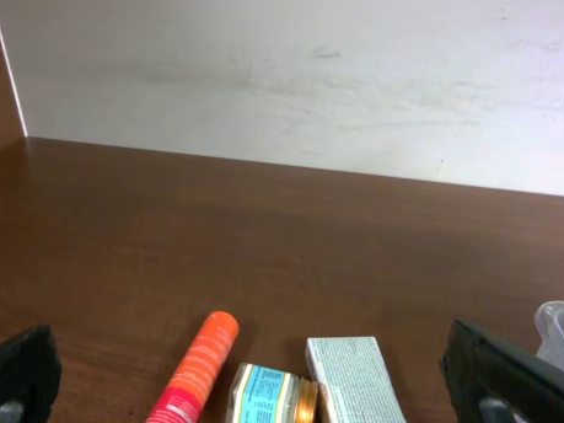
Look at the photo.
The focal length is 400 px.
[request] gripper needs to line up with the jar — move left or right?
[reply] right
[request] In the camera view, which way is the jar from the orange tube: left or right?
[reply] right
